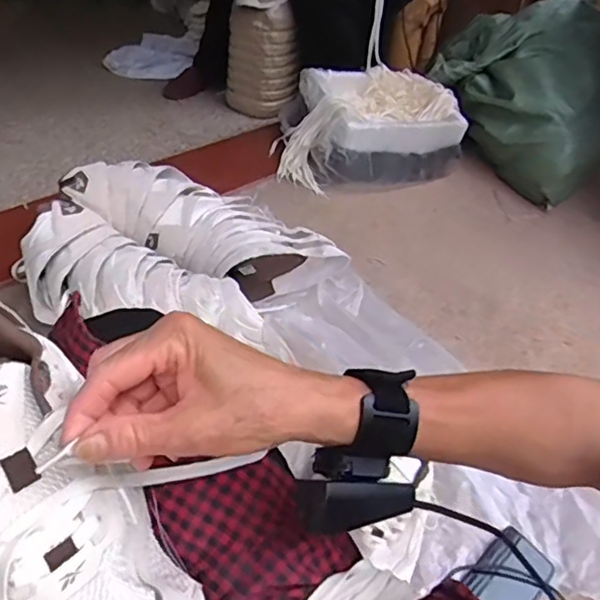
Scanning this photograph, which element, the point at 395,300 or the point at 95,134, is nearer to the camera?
the point at 395,300

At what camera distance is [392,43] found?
1490 millimetres

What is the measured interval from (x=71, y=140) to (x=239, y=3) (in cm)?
51.7

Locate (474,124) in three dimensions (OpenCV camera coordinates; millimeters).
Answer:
(440, -444, 1472)

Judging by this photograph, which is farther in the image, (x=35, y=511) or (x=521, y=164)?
(x=521, y=164)

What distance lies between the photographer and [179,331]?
31.0 cm

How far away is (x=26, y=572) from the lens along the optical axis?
30.3 cm

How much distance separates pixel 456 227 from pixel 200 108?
737mm

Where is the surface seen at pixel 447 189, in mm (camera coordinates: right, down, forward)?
(354, -267, 1419)

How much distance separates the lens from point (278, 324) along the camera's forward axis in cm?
102.8

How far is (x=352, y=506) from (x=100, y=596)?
140 millimetres

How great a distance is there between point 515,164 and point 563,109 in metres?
0.17

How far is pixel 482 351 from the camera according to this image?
1.11m

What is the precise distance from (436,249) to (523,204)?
1.170 ft

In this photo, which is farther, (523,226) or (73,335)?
(523,226)

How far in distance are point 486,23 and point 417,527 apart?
127.2cm

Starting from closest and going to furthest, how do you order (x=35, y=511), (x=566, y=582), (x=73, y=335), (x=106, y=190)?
(x=35, y=511) → (x=73, y=335) → (x=566, y=582) → (x=106, y=190)

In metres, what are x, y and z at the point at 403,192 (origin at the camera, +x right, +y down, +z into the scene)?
(0.245, -0.257, 1.392)

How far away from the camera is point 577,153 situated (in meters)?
1.43

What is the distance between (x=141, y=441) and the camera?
29.7 centimetres

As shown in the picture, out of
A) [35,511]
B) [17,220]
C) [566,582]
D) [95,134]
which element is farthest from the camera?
[95,134]

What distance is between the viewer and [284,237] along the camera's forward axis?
3.314 feet

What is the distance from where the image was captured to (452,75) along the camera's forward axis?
145.1 centimetres
